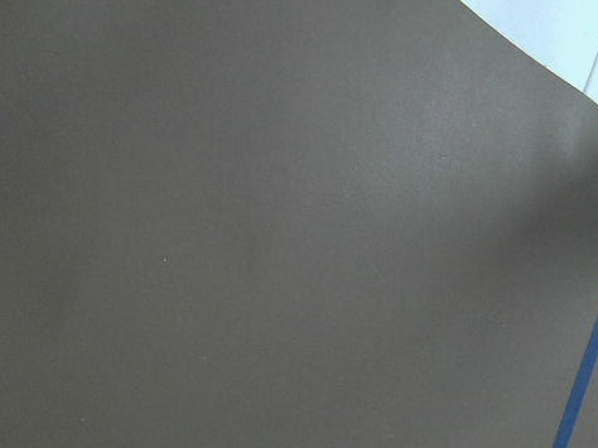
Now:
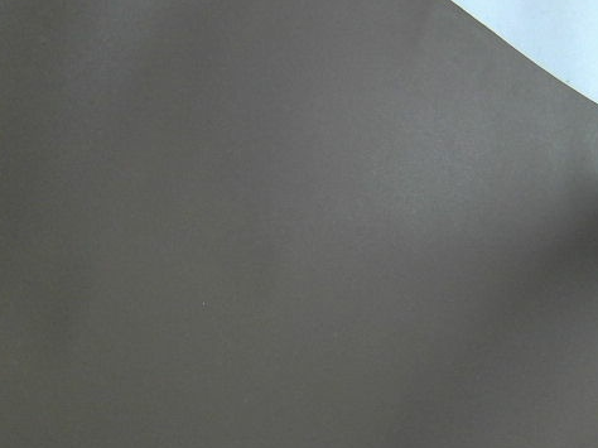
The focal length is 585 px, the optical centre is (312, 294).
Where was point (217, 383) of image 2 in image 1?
[177, 340]
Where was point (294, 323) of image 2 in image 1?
[257, 285]
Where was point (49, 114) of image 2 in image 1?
[14, 64]
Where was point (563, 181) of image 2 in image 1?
[531, 157]
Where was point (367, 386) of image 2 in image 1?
[329, 350]
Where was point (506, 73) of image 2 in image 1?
[478, 48]
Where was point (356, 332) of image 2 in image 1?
[319, 296]
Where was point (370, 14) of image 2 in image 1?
out of view
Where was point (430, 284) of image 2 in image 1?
[395, 252]
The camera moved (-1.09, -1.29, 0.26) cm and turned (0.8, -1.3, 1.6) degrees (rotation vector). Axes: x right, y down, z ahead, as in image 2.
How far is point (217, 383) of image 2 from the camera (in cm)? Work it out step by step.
Same point in image 1: (177, 340)
Lens distortion: small
Without the rotation = (177, 340) rotated by (-0.8, 1.3, -1.6) degrees = (192, 352)
Parallax in y = 352 - 383 = -31 px
Pixels from centre = 352 - 294 = 58 px
Depth = (focal length * move down - pixels from centre * move ahead) / parallax = (585 * (-1.29) - 58 * 0.26) / (-31) = (-754.65 - 15.08) / (-31) = -769.73 / (-31) = 24.8 cm
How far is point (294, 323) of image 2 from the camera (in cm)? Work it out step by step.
Same point in image 1: (257, 285)
Lens distortion: small
Without the rotation = (257, 285) rotated by (-0.8, 1.3, -1.6) degrees = (270, 295)
Parallax in y = 295 - 323 = -28 px
Pixels from centre = 295 - 294 = 1 px
Depth = (focal length * move down - pixels from centre * move ahead) / parallax = (585 * (-1.29) - 1 * 0.26) / (-28) = (-754.65 - 0.26) / (-28) = -754.91 / (-28) = 27.0 cm
